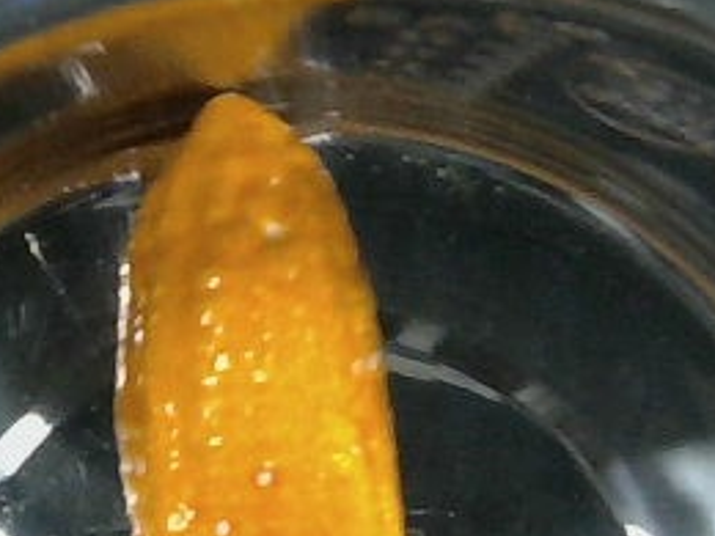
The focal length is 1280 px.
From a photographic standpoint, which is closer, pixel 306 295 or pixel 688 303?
pixel 306 295

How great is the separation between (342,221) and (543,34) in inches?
1.49

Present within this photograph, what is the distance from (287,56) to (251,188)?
24mm

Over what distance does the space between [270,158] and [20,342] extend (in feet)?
0.197

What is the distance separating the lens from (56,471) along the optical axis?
21.7 cm

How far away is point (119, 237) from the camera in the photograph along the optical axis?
21.1cm

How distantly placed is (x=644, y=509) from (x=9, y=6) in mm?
142

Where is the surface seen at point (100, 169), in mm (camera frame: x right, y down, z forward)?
(-41, -16, 205)

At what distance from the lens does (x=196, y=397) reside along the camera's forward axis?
0.175m

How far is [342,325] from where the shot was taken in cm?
18.0

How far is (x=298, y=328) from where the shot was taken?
177mm

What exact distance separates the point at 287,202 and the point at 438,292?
55 mm

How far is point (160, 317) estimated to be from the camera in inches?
7.00

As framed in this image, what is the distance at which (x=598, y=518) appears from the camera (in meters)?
0.234

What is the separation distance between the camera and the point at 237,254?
0.178 m

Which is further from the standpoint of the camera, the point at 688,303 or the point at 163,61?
the point at 688,303

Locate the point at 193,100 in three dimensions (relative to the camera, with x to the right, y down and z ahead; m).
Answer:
(-0.025, -0.026, 0.197)

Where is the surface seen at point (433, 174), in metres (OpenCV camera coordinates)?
(0.012, -0.016, 0.220)

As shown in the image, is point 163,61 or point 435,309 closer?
point 163,61

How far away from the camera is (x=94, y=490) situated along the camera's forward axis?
0.217 m

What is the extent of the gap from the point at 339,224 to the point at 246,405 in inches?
1.16
